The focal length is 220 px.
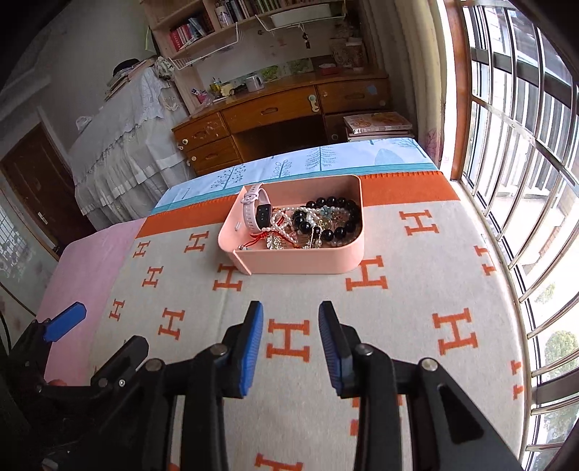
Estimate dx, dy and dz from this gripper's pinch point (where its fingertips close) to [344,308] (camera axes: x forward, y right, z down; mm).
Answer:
(91, 55, 25)

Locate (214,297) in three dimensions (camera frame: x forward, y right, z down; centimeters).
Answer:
(27.5, -9.9, 6.4)

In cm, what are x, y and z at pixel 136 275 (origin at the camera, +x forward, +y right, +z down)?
(35.8, -30.2, 5.2)

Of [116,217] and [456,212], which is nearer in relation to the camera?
[456,212]

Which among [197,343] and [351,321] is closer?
[351,321]

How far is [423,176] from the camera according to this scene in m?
0.307

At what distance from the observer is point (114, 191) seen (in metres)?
1.242

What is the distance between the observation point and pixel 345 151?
1.370ft

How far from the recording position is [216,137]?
106.7 cm

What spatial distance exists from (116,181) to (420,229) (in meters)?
1.795

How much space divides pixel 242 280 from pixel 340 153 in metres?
0.320

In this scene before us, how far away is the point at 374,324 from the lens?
200mm

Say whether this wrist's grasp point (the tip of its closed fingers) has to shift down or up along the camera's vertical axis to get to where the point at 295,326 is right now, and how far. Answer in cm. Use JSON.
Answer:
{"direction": "down", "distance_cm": 4.4}

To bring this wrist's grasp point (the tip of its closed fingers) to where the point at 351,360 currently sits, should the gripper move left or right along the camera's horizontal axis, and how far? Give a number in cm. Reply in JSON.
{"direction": "right", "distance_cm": 2.1}

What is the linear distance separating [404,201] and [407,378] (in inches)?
11.01

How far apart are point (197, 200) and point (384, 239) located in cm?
39.3

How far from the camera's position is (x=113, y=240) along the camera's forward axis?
786mm

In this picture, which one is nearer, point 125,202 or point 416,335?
point 416,335

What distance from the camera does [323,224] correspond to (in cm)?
28.2

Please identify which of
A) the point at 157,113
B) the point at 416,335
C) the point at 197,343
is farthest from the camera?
the point at 157,113

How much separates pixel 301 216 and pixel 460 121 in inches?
31.70

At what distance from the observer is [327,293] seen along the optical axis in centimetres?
23.7

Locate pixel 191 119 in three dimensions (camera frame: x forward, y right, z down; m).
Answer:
(0.987, -0.547, -0.725)

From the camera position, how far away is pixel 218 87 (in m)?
1.170

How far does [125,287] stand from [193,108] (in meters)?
1.363

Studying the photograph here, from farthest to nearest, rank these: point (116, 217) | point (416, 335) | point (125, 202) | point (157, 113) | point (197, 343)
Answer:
point (116, 217), point (125, 202), point (157, 113), point (197, 343), point (416, 335)

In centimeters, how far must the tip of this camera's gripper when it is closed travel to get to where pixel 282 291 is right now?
12.5
